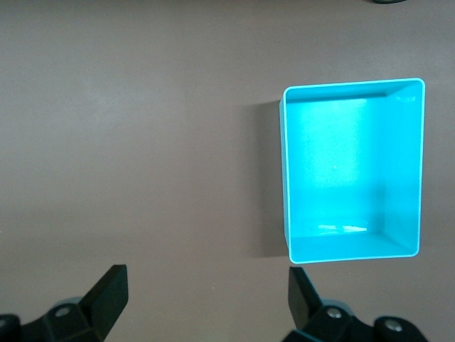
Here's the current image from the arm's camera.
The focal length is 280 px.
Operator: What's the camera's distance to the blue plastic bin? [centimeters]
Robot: 58.2 cm
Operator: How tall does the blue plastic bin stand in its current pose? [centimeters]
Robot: 9.2 cm
